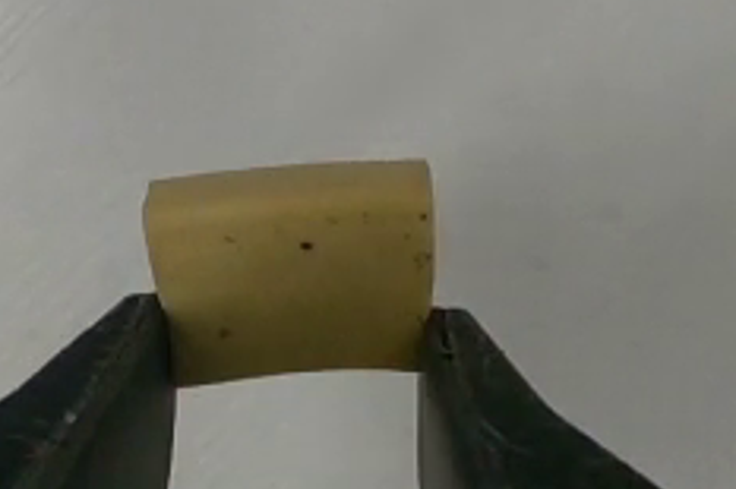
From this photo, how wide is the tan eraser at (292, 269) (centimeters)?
3.1 centimeters or so.
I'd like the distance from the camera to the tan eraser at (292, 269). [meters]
0.137 meters.
